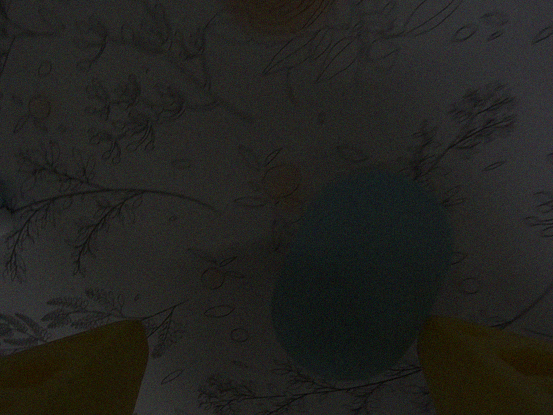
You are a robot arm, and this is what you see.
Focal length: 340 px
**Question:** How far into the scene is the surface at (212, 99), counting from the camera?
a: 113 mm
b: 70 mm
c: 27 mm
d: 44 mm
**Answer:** a: 113 mm

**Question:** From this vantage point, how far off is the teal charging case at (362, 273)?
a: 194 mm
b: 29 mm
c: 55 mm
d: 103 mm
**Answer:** d: 103 mm

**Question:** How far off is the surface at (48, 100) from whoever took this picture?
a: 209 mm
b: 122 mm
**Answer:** b: 122 mm

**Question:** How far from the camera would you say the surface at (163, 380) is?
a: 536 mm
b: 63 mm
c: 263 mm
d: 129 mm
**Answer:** d: 129 mm

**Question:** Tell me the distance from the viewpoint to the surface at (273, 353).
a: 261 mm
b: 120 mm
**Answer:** b: 120 mm

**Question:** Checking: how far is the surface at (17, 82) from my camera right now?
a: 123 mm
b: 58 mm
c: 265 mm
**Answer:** a: 123 mm

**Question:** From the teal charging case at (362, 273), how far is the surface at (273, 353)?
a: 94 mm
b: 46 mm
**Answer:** b: 46 mm

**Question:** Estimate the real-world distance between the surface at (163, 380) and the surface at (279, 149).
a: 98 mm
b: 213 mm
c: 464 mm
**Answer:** a: 98 mm

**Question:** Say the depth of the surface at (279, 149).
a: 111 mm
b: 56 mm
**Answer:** a: 111 mm

